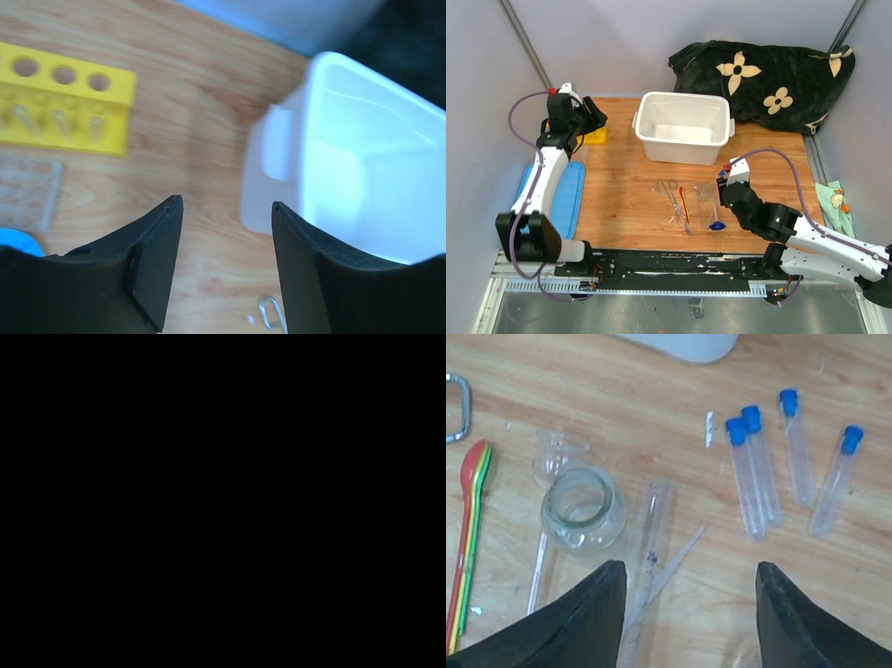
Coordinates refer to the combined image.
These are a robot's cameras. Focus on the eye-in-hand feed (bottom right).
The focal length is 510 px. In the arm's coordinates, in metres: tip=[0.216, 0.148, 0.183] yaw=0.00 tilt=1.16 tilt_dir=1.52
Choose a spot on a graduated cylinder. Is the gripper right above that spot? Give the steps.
Graduated cylinder: pixel (653, 532)
Going straight down, the gripper lands at: (666, 620)
Gap right in the image ≈ -0.010 m
Gap up in the image ≈ 0.056 m
Image right, in the arm's axes = (cos(yaw), sin(yaw)) = (cos(0.00), sin(0.00)) = (1.000, 0.000)
Image up, in the arm's axes = (-sin(yaw), cos(yaw)) = (0.000, 1.000)
Move = gap right × image right + gap up × image up = -0.010 × (1.000, 0.000) + 0.056 × (0.000, 1.000) = (-0.010, 0.056) m
Target = tip + move = (0.216, 0.148) + (-0.010, 0.056) = (0.206, 0.204) m
Distance to move = √((-0.010)² + 0.056²) = 0.057 m
Lined up (within 0.02 m)? 0.057 ≥ 0.02, so no
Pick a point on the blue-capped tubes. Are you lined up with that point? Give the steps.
Blue-capped tubes: pixel (796, 455)
Going straight down, the gripper lands at: (666, 620)
Gap right in the image ≈ 0.087 m
Gap up in the image ≈ 0.113 m
Image right, in the arm's axes = (cos(yaw), sin(yaw)) = (cos(0.00), sin(0.00)) = (1.000, 0.000)
Image up, in the arm's axes = (-sin(yaw), cos(yaw)) = (0.000, 1.000)
Move = gap right × image right + gap up × image up = 0.087 × (1.000, 0.000) + 0.113 × (0.000, 1.000) = (0.087, 0.113) m
Target = tip + move = (0.216, 0.148) + (0.087, 0.113) = (0.303, 0.261) m
Distance to move = √(0.087² + 0.113²) = 0.143 m
Lined up (within 0.02 m)? 0.143 ≥ 0.02, so no
